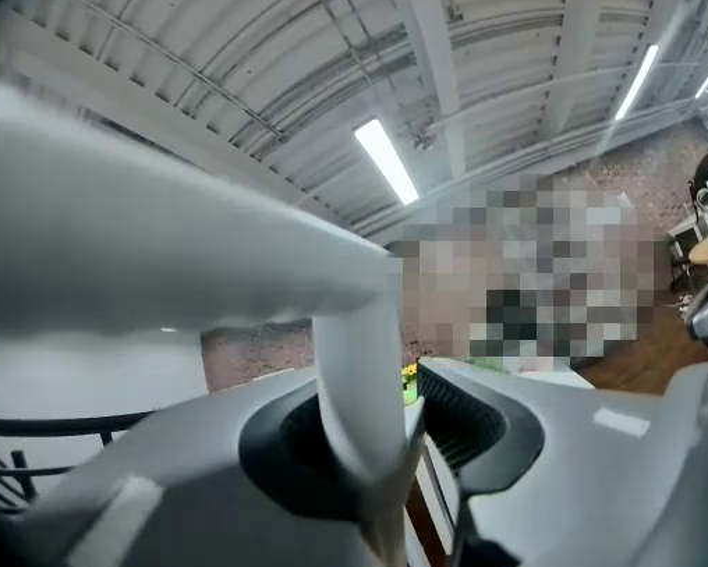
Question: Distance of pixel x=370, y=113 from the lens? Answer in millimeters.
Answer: 1624

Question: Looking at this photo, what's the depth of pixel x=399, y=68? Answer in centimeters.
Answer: 119.9

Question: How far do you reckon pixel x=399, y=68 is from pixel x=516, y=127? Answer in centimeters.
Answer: 198.6

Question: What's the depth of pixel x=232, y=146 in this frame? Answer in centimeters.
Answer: 160.6

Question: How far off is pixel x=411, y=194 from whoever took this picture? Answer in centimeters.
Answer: 206.9

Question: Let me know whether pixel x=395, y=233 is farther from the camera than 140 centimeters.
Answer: yes

